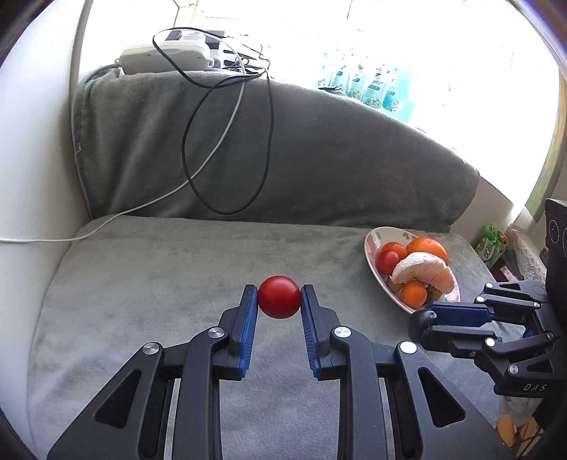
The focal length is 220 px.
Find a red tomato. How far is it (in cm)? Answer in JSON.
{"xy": [278, 293], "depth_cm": 11.5}
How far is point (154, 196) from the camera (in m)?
0.268
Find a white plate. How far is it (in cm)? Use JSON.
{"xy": [381, 235], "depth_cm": 31.4}
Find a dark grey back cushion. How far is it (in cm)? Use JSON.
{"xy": [347, 165], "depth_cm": 30.4}
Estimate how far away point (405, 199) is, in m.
0.376
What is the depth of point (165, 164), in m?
0.242
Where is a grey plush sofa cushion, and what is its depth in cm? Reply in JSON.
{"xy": [144, 280], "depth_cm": 19.5}
